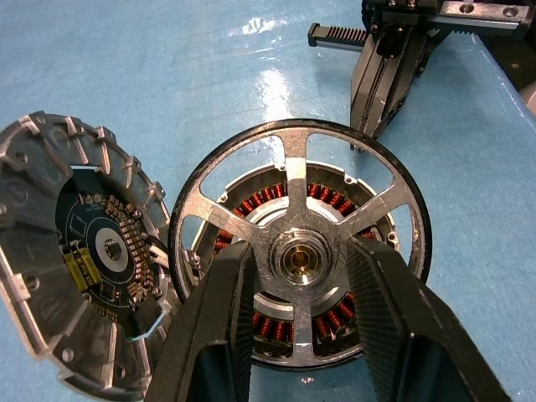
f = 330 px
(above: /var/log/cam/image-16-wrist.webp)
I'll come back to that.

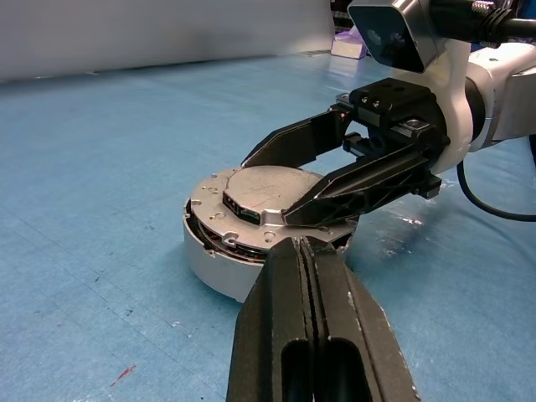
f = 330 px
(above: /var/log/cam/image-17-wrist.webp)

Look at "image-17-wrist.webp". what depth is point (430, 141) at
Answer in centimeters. about 15.8 cm
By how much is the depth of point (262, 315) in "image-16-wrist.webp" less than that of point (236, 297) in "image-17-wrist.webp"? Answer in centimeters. 3.1 cm
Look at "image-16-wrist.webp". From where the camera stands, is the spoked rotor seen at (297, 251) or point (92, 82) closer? the spoked rotor seen at (297, 251)
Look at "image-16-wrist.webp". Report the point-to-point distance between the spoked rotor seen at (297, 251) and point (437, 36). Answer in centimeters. about 17.3 cm
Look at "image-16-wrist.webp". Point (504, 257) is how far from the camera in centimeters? about 16.2 cm
